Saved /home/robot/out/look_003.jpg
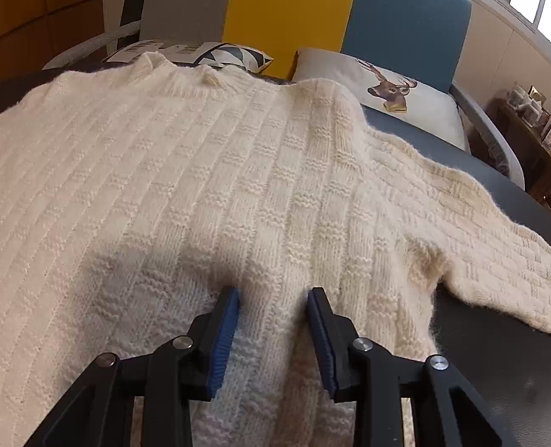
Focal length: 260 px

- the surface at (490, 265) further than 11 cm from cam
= Yes
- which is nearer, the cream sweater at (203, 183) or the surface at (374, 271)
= surface at (374, 271)
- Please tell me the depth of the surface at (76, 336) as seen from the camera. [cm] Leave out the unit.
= 8.5
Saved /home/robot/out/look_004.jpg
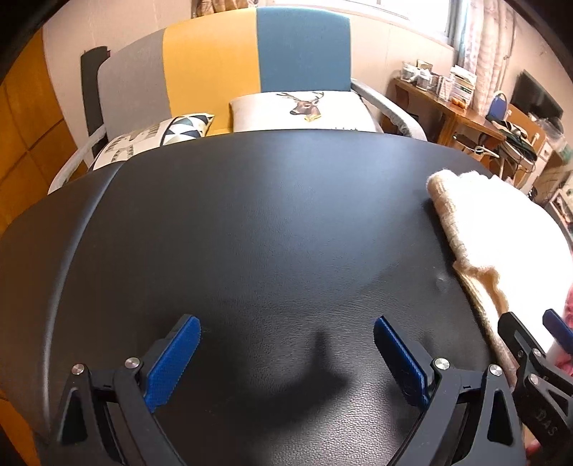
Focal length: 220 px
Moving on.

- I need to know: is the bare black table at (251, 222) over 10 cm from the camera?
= Yes
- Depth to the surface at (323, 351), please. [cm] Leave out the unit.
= 15.8
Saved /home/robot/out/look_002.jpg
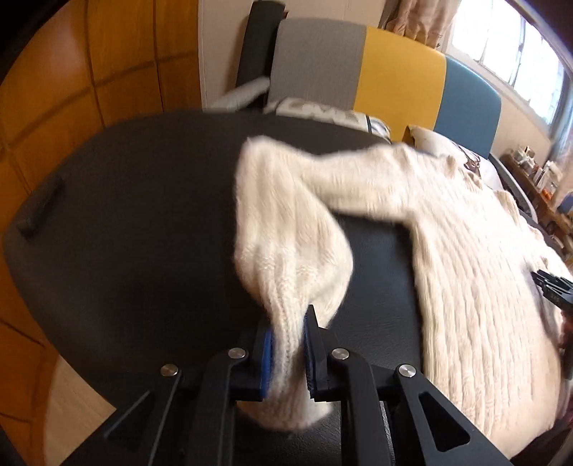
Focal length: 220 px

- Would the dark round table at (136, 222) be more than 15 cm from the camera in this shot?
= Yes
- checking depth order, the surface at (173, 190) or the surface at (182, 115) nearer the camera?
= surface at (173, 190)
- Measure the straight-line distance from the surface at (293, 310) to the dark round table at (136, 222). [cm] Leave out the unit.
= 20.2
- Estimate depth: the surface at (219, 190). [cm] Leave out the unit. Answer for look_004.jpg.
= 27.1
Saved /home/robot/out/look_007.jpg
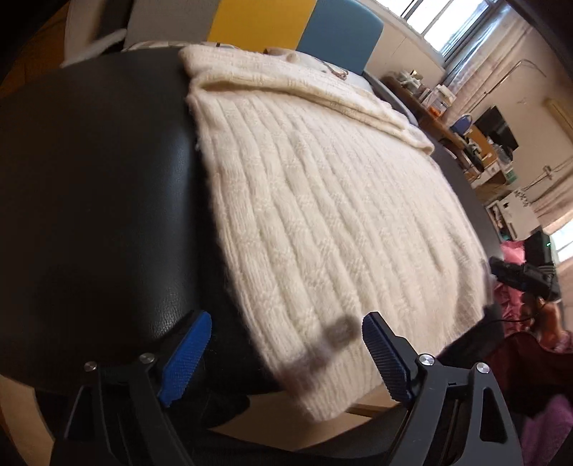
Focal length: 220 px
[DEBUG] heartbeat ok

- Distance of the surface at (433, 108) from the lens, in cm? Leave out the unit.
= 99.2
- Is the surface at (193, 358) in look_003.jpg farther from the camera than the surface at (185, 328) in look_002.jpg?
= No
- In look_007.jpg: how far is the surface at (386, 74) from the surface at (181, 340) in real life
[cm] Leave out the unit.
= 173.2
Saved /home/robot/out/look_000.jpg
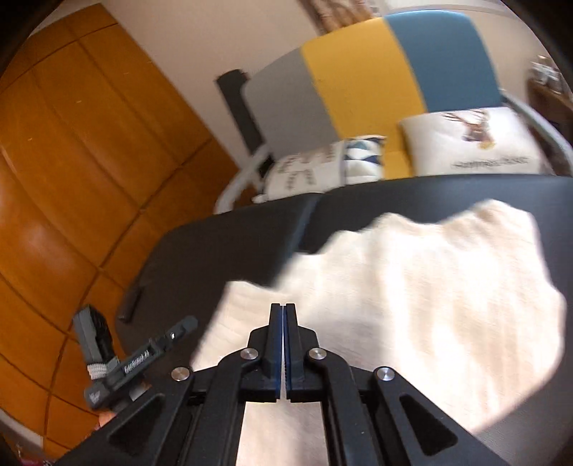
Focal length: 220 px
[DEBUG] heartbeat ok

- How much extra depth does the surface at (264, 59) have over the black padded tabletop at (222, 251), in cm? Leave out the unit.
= 30.7
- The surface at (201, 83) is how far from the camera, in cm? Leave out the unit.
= 104.3
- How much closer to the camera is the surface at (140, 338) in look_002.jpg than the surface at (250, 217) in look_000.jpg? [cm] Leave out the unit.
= 42.2
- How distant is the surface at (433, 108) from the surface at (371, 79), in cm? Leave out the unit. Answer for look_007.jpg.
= 61.3
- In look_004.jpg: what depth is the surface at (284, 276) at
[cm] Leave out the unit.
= 19.8
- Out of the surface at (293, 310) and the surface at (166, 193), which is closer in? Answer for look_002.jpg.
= surface at (293, 310)
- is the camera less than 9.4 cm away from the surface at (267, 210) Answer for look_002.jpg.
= No
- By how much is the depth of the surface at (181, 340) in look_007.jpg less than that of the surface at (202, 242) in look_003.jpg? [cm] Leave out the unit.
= 4.9
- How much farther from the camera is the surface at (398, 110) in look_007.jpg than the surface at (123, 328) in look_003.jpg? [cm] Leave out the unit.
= 60.2
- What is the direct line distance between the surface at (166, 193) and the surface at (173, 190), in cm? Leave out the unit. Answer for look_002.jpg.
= 0.9
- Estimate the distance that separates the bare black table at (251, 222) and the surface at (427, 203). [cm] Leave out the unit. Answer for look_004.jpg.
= 23.9
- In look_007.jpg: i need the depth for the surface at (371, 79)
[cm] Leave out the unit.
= 78.5
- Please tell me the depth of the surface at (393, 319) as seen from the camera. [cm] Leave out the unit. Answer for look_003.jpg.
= 11.1
